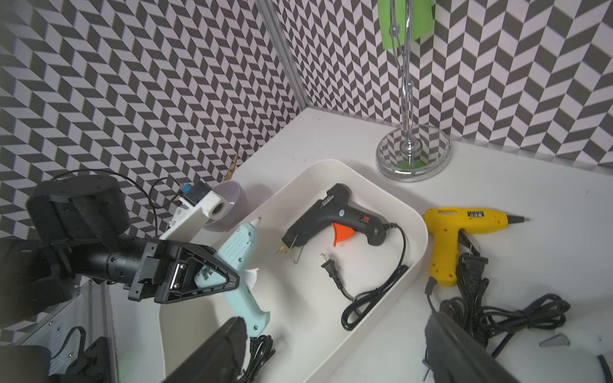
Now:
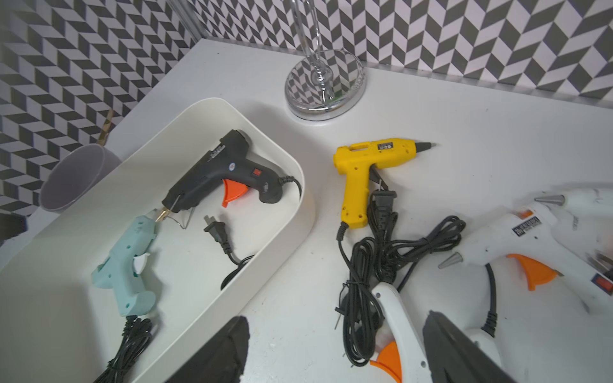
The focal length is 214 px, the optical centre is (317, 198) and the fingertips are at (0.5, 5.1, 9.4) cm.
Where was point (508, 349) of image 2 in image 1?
out of view
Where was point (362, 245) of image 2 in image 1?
[451, 304]
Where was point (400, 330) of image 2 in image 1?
out of view
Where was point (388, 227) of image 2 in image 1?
[479, 291]
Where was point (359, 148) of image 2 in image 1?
[447, 212]
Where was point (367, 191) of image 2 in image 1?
[456, 253]
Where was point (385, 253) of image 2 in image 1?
[478, 317]
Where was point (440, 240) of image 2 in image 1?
[540, 317]
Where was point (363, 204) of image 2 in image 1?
[453, 264]
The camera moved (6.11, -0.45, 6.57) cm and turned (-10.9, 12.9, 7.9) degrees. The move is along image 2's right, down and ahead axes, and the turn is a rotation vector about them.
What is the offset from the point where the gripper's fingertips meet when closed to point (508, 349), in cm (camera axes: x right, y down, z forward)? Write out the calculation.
In image 1: out of view, so can't triangulate
Estimated depth ≈ 19.9 cm
Right of the camera ≈ 17.9 cm
Down from the camera ≈ 13.1 cm
From the fingertips = (right, down, depth) − fingertips = (17.9, 13.1, 19.9) − (0.5, 5.1, 9.4) = (17.4, 8.0, 10.5) cm
If I closed now, would that point be between the fingertips? no
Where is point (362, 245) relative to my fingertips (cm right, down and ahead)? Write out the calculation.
In image 1: (451, 304)
Lens distortion: small
With the camera's turn undone = (451, 304) rotated by (10.9, -12.9, -7.9) degrees = (394, 236)
Parallax in x = 394 − 362 = 32 px
Pixels from centre = 394 − 317 = 77 px
Depth = (focal length × move right − pixels from centre × move ahead) ÷ parallax = (214 × 6.11 − 77 × 6.57) ÷ 32 = (1307.54 − 505.89) ÷ 32 = 801.65 ÷ 32 = 25.1 cm
Right of the camera ≈ 5.3 cm
Down from the camera ≈ 5.1 cm
From the fingertips = (right, down, depth) − fingertips = (5.3, 5.1, 25.1) − (0.5, 5.1, 9.4) = (4.8, 0.0, 15.7) cm
If I closed now, would that point be between the fingertips? no
